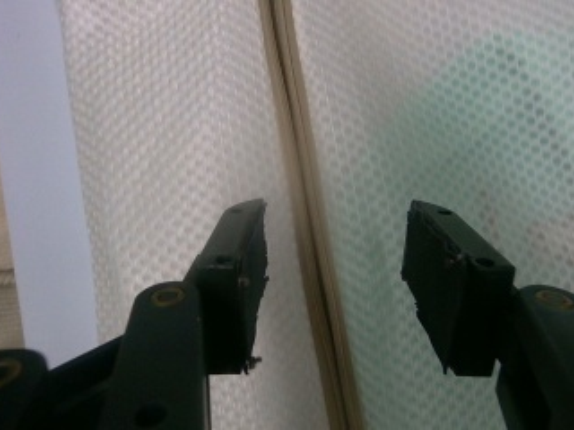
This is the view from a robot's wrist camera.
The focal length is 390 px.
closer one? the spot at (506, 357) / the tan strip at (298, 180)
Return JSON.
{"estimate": "spot at (506, 357)"}
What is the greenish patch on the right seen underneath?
The whitish mesh fabric
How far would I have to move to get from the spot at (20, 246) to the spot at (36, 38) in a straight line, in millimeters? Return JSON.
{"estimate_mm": 80}
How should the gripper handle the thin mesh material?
Gently, without snagging it
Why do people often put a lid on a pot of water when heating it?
A lid keeps the heat in, so the water boils faster.
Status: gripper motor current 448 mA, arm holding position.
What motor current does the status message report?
The gripper motor current is 448 mA.
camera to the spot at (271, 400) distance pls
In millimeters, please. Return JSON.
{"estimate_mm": 143}
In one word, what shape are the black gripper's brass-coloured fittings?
Round
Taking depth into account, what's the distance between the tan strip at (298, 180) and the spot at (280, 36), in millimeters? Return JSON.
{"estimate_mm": 56}
